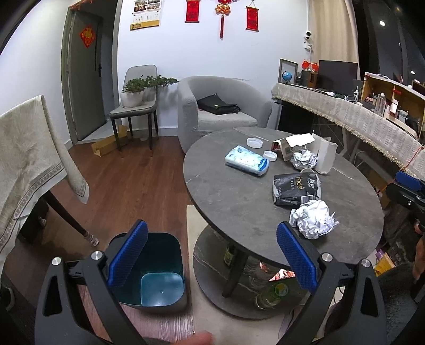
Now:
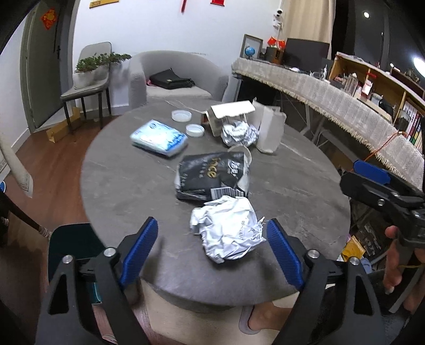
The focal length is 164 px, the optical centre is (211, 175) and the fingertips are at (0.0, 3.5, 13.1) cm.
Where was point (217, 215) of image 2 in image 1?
[310, 211]
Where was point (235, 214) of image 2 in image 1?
[320, 209]
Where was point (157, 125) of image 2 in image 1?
[243, 150]
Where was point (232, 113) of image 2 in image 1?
[300, 143]
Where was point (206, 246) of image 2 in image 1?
[305, 230]
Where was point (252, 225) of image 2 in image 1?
[330, 216]
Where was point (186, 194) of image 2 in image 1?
[283, 200]
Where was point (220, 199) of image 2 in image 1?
[310, 202]
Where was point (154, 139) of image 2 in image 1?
[246, 161]
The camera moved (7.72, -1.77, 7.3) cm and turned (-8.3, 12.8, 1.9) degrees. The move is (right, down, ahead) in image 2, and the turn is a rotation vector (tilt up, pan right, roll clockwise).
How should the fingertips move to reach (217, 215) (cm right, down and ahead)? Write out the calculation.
Match in image 1: (310, 211)
Lens distortion: too large to triangulate
Depth by eye: about 12.6 cm
Right of the camera = (x - centre x) * depth / focal length = (217 - 211) * 12.6 / 164 = 0.5 cm
Down from the camera = (y - centre y) * depth / focal length = (215 - 175) * 12.6 / 164 = 3.1 cm
Offset = (right, down, depth) - fingertips = (0.5, 3.1, 12.6) - (0.0, 3.5, 13.1) = (0.5, -0.4, -0.5) cm
If I closed now, would that point be between the fingertips? yes
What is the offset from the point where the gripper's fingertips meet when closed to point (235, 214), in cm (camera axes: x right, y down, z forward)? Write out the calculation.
Match in image 1: (320, 209)
Lens distortion: too large to triangulate
Depth by eye: about 12.4 cm
Right of the camera = (x - centre x) * depth / focal length = (235 - 211) * 12.4 / 164 = 1.8 cm
Down from the camera = (y - centre y) * depth / focal length = (214 - 175) * 12.4 / 164 = 2.9 cm
Offset = (right, down, depth) - fingertips = (1.8, 2.9, 12.4) - (0.0, 3.5, 13.1) = (1.8, -0.6, -0.7) cm
If I closed now, would that point be between the fingertips? yes
